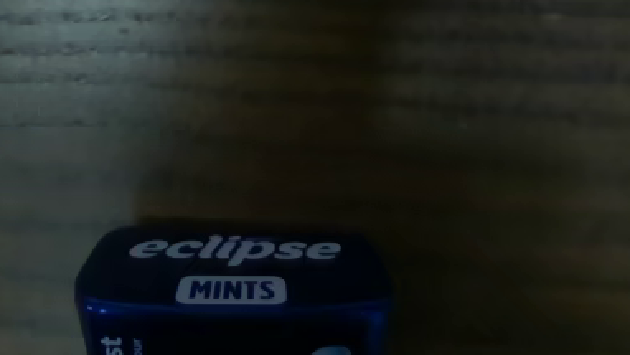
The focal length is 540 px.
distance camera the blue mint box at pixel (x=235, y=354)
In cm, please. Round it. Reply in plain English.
The blue mint box at pixel (x=235, y=354) is at a depth of 6 cm.

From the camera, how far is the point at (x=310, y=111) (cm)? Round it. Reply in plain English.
The distance from the camera to the point at (x=310, y=111) is 8 cm.

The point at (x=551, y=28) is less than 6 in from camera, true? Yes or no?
Yes

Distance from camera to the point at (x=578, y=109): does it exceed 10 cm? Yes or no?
No

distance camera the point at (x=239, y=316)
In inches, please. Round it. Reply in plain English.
Relative to the camera, the point at (x=239, y=316) sits at a depth of 2 in.

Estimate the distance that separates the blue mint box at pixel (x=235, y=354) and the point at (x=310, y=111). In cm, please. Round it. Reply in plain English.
The actual distance between the blue mint box at pixel (x=235, y=354) and the point at (x=310, y=111) is close to 4 cm.

